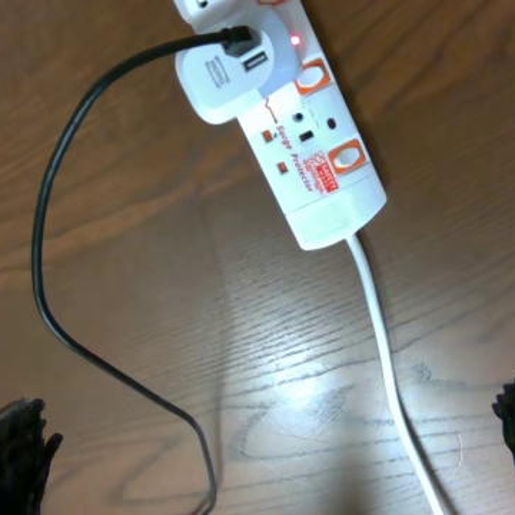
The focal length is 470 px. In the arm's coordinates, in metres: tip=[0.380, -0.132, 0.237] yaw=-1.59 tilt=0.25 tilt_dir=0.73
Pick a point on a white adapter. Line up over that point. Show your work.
White adapter: at (268, 86)
Going straight down, the gripper lands at: (316, 228)
Gap right in the image ≈ -0.028 m
Gap up in the image ≈ 0.086 m
Image right, in the arm's axes = (cos(yaw), sin(yaw)) = (cos(-1.59), sin(-1.59)) = (-0.019, -1.000)
Image up, in the arm's axes = (-sin(yaw), cos(yaw)) = (1.000, -0.019)
Move = gap right × image right + gap up × image up = -0.028 × (-0.019, -1.000) + 0.086 × (1.000, -0.019) = (0.087, 0.026) m
New position = tip + move = (0.380, -0.132) + (0.087, 0.026) = (0.467, -0.106) m
Distance to move = √(0.087² + 0.026²) = 0.091 m
Lined up before moving (within 0.02 m)? 0.091 ≥ 0.02, so no
